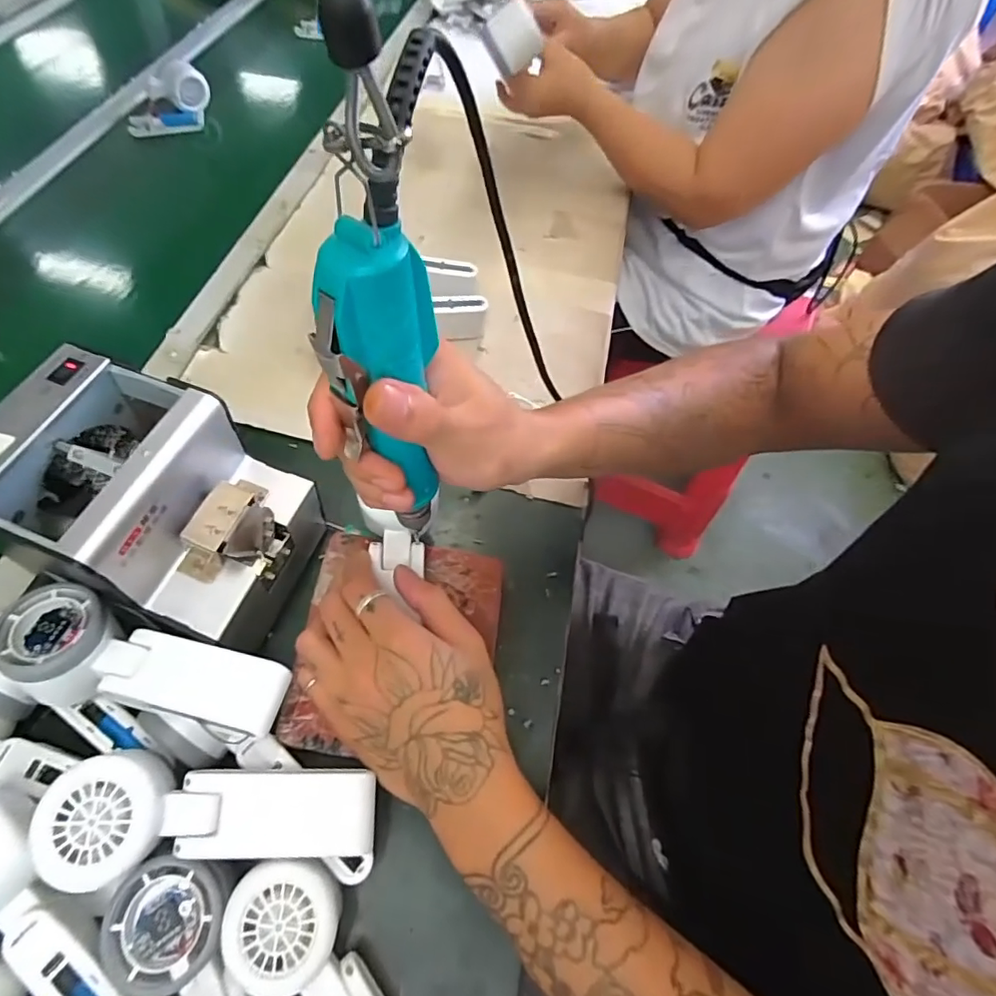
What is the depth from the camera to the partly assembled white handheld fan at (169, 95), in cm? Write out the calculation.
Edges: (127, 118), (205, 118)
True size across the line of sight ≈ 11.5 cm
Apparent size = 205 − 127 = 78 px
Focal length ≈ 540 px
Depth = focal length × true size ÷ apparent size = 540 × 11.5 ÷ 78 = 79.6 cm
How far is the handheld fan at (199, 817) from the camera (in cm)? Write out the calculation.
Edges: (28, 826), (375, 815)
True size across the line of sight ≈ 18.3 cm
Apparent size = √((375 − 28)² + (826 − 815)²) = 347 px
Depth = focal length × true size ÷ apparent size = 540 × 18.3 ÷ 347 = 28.5 cm
